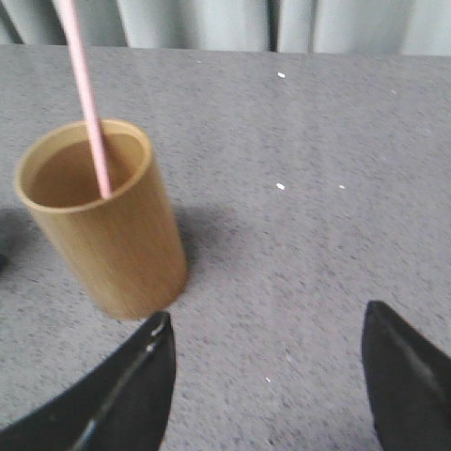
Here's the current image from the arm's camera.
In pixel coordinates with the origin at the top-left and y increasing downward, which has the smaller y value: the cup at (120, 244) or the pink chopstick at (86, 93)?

the pink chopstick

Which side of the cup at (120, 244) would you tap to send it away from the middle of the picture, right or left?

right

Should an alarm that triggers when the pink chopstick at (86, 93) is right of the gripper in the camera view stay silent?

yes

